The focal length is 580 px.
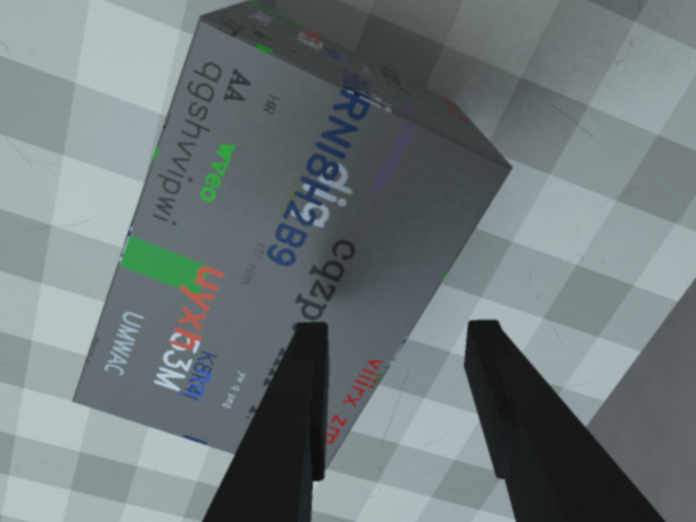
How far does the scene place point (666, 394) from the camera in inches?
26.91

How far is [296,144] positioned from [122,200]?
0.371 ft

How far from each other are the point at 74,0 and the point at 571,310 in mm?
217

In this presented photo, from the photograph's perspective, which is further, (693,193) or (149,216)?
(693,193)

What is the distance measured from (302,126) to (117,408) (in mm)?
97

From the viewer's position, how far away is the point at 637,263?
0.762 feet

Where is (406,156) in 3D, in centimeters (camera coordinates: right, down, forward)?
(1.3, -2.4, 13.2)

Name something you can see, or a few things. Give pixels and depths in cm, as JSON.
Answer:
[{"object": "box", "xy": [282, 229], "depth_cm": 14.0}]

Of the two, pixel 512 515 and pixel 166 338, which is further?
pixel 512 515

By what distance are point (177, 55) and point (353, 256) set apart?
10.3cm

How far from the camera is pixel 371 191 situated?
0.14 meters

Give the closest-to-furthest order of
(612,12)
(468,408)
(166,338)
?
(166,338)
(612,12)
(468,408)

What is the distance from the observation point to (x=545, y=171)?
21.4 centimetres

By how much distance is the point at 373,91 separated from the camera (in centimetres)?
13.7

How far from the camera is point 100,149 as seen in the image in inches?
8.20

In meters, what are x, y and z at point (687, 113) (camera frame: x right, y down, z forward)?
(0.121, -0.052, 0.206)

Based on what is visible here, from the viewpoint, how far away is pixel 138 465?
27.7 centimetres

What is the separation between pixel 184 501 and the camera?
28.8cm
